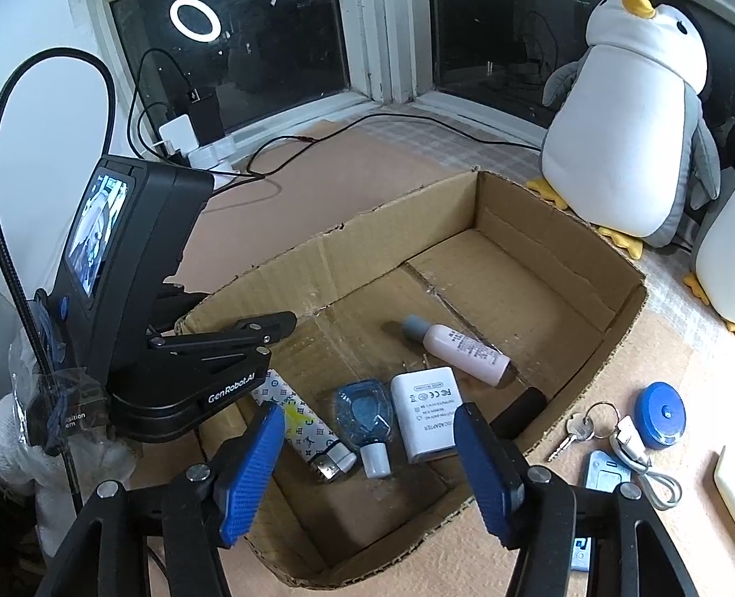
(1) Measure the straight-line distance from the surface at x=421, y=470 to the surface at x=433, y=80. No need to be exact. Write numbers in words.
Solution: Sixty-two centimetres.
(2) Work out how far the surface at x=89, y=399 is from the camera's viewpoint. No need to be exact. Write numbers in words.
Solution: Eight centimetres.
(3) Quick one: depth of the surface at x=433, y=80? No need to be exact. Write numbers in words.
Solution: Fifty-one centimetres.
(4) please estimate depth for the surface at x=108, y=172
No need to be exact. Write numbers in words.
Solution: Ten centimetres.
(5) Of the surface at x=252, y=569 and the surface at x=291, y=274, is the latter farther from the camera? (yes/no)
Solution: Yes.
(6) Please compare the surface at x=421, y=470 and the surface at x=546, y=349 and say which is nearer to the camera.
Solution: The surface at x=421, y=470.
